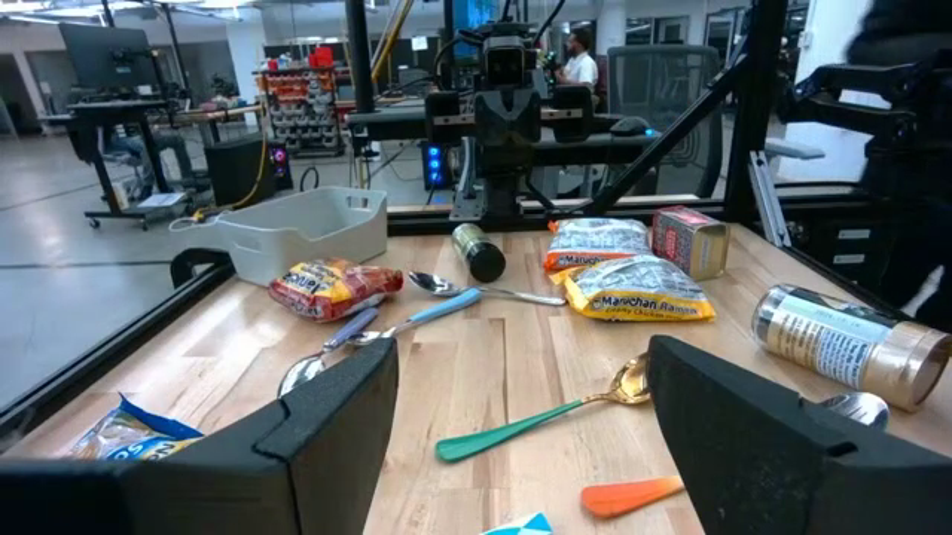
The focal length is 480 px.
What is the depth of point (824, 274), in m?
0.548
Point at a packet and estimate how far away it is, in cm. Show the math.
Pixel: (635, 289)
Endpoints: (565, 288), (699, 288)
Size in the image = 699 - 565 = 134 px
Real size ~ 13.0 cm
Distance from the camera = focal length * real size / size in the image = 480 * 13.0 / 134 = 46.6 cm
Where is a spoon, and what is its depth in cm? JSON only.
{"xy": [441, 287], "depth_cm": 54.3}
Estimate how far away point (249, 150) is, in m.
4.595
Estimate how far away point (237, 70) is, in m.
4.772
